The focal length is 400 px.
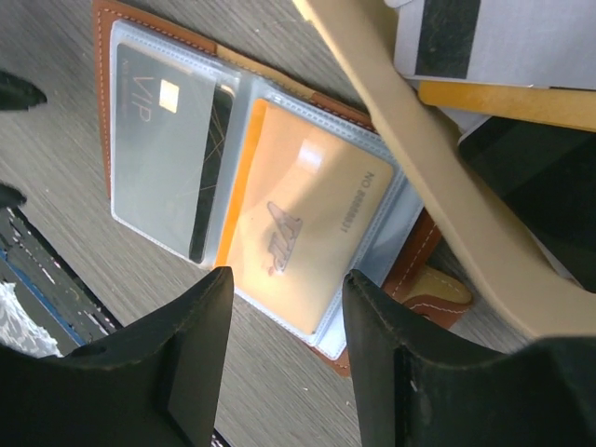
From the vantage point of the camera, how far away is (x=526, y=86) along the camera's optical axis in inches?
3.59

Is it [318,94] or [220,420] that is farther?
[220,420]

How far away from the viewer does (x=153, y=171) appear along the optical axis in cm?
17.4

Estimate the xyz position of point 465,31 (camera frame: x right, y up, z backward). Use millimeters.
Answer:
(39, 45, -94)

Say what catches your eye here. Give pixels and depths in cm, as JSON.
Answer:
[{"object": "grey card", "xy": [159, 149], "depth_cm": 16.6}, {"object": "orange card", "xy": [308, 228], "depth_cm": 14.7}]

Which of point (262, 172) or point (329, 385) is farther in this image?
point (329, 385)

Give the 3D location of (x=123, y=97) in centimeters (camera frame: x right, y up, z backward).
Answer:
(-7.1, 5.2, -16.4)

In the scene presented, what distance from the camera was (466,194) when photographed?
106mm

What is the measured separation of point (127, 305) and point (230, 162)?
16.2cm

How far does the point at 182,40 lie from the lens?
0.494 feet

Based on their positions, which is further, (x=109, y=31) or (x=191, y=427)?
(x=109, y=31)

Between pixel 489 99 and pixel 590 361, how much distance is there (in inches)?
3.11

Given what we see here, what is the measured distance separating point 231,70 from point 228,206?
5.1 cm

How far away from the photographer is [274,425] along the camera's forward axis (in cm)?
23.6

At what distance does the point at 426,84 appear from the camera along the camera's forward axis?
4.09 inches

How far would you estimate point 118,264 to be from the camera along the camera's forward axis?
248 millimetres

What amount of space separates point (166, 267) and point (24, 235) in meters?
0.152

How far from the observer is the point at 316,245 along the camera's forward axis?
0.488 feet
